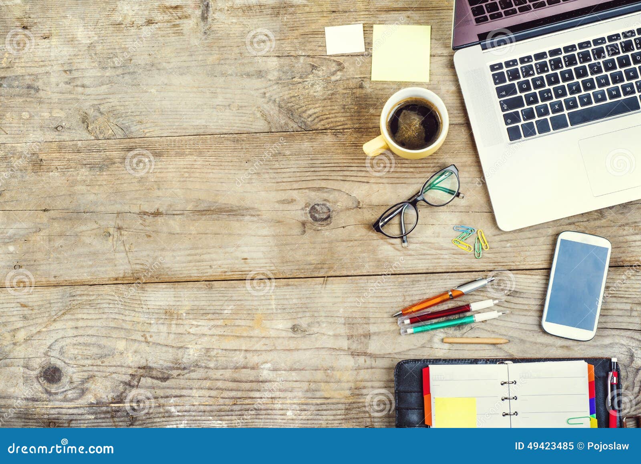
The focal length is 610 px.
the eyeglasses z-depth: 81.5 cm
pixel x=636, y=196 range from camera: 77.9 cm
the eyeglasses at pixel x=409, y=209 / the orange pen at pixel x=445, y=296 distance: 12.5 cm
distance camera to the red pen at pixel x=447, y=313: 80.1 cm
the white smartphone range from camera: 79.0 cm
true distance the red pen at pixel x=447, y=313 to the ruled notebook page at pixel x=549, y=394: 16.3 cm
the white smartphone at pixel x=577, y=285–the green pen at pixel x=452, y=322 distance: 16.9 cm
the ruled notebook page at pixel x=549, y=394 depth (from camera): 77.3 cm
